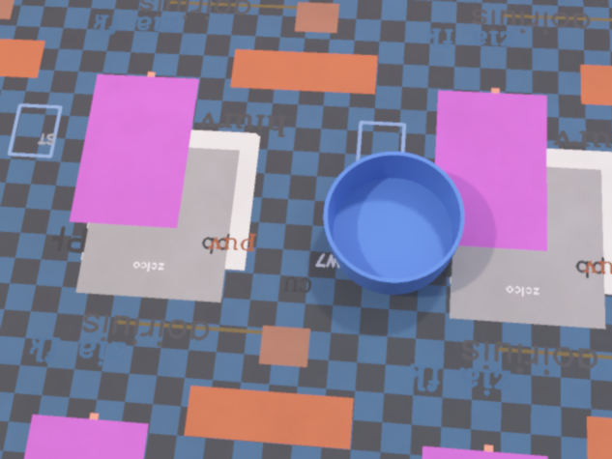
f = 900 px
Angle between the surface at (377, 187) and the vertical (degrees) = 90
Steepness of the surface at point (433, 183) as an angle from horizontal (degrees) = 85
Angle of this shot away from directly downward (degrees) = 21
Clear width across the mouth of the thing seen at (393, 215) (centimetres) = 7.5
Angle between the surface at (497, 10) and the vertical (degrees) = 90
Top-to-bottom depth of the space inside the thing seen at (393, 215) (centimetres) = 2.9
